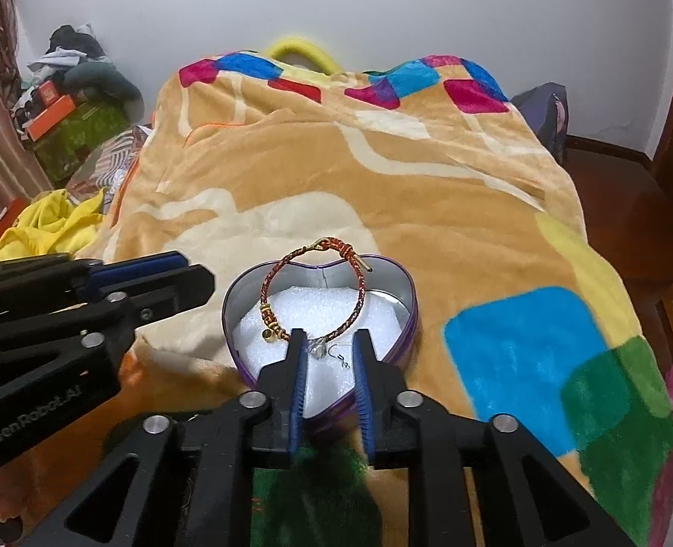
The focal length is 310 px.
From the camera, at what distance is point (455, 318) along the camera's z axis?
0.171m

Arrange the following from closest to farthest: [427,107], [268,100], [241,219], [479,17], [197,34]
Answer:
[241,219], [268,100], [427,107], [479,17], [197,34]

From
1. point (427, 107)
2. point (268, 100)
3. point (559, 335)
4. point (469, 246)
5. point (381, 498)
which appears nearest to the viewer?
point (381, 498)

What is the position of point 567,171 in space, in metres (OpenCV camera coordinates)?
(1.124, -0.475, 1.148)

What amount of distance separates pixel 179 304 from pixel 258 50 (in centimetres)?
144.7

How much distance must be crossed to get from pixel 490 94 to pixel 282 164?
19.06 inches

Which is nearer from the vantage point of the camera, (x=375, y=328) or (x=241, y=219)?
(x=375, y=328)

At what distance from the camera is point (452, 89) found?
50.6 cm

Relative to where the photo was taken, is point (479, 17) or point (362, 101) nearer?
point (362, 101)

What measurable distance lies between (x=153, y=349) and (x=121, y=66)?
181.6cm

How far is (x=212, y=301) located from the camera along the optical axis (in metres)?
0.203

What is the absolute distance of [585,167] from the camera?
116.4cm

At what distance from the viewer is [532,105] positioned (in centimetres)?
97.5

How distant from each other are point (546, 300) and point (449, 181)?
13.0 cm

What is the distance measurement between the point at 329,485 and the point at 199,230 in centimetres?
22.2

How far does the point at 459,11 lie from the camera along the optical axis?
2.864 feet

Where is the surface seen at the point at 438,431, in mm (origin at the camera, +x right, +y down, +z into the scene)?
(25, 39, 68)

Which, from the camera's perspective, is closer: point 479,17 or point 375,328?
point 375,328

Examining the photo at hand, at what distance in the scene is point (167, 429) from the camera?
0.062m

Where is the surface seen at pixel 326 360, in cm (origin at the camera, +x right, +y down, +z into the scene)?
(-0.5, 4.2, 14.6)

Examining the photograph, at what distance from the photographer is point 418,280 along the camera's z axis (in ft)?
0.625

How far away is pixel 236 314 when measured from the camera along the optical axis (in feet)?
0.534

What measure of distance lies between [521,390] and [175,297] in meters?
0.167
